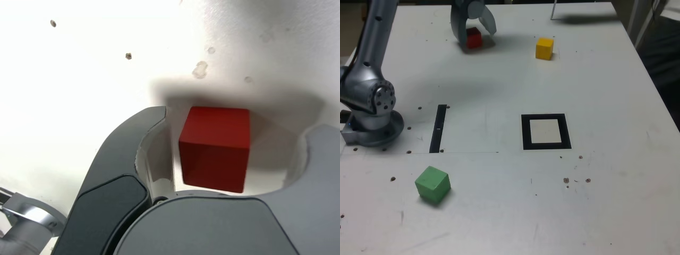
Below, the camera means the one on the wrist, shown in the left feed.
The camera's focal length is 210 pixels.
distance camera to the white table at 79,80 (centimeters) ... 16.7
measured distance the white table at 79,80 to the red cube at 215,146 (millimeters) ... 122
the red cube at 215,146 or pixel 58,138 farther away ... pixel 58,138
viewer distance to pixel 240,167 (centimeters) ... 11.5
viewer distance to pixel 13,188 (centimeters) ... 35.3
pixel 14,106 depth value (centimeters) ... 21.4
